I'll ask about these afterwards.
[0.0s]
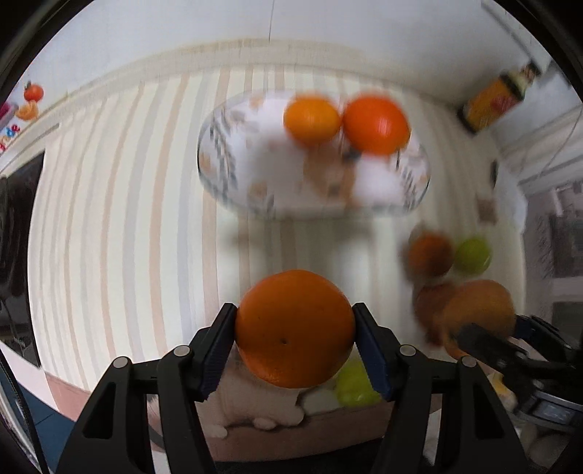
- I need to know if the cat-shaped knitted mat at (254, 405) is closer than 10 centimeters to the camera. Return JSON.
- {"estimate": false}
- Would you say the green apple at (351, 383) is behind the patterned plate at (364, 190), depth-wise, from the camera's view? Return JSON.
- {"estimate": false}
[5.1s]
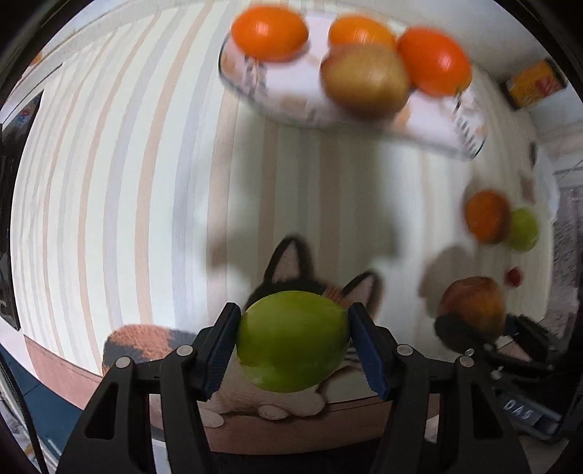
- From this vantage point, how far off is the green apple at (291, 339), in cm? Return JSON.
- {"estimate_cm": 9}
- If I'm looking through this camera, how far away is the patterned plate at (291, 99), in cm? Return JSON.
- {"estimate_cm": 15}
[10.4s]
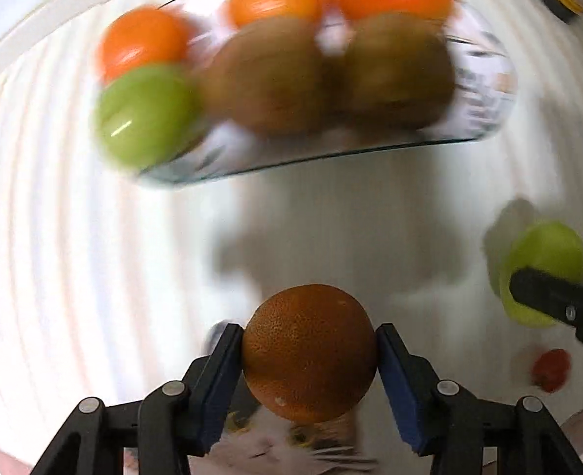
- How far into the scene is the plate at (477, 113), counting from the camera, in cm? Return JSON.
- {"estimate_cm": 14}
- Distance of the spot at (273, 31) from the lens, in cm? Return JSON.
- {"estimate_cm": 11}
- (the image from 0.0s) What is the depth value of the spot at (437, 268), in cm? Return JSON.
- {"estimate_cm": 21}
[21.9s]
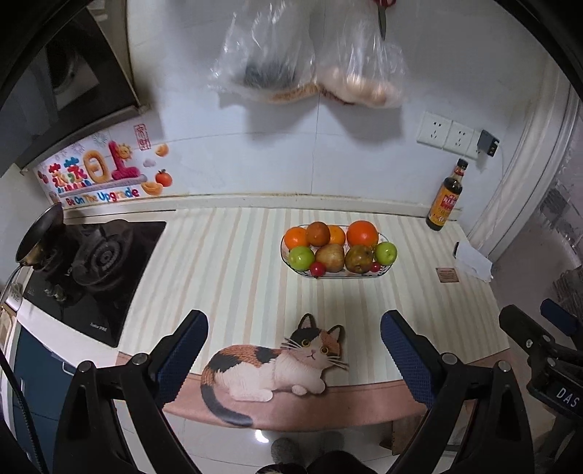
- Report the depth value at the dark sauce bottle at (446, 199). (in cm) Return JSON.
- {"estimate_cm": 52}
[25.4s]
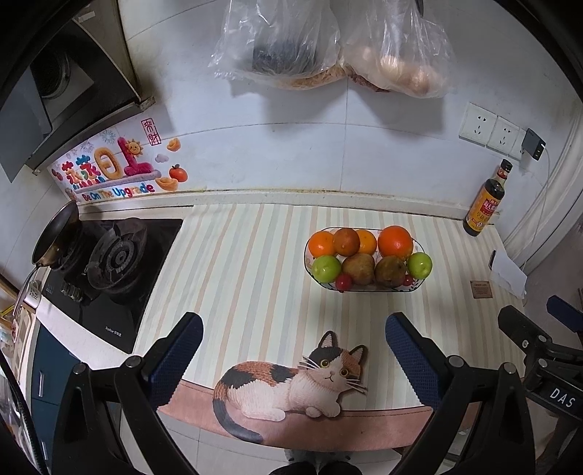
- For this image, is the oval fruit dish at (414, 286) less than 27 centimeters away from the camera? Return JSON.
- {"estimate": false}
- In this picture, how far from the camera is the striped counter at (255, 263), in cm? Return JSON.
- {"estimate_cm": 49}
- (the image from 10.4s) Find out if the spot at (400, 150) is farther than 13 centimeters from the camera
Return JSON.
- {"estimate": true}
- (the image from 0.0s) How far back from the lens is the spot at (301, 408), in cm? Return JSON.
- {"estimate_cm": 21}
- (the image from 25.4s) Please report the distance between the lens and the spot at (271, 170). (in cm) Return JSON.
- {"estimate_cm": 52}
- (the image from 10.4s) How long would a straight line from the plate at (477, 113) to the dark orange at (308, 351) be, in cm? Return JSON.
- {"estimate_cm": 16}
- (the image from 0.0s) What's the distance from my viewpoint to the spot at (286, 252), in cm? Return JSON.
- {"estimate_cm": 23}
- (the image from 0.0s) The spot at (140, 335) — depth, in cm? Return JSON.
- {"estimate_cm": 20}
